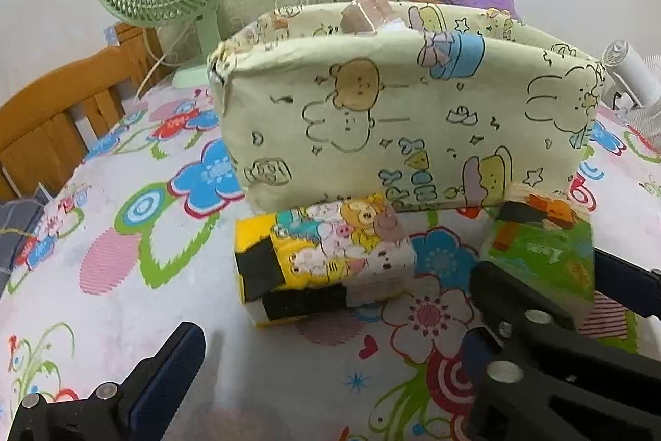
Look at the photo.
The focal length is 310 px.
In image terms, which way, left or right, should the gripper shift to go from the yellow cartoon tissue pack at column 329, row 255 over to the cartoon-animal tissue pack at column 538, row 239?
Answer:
Right
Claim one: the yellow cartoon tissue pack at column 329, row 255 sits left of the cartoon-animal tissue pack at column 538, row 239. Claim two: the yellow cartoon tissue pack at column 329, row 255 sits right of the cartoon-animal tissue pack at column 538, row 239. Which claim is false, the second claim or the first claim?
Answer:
The second claim
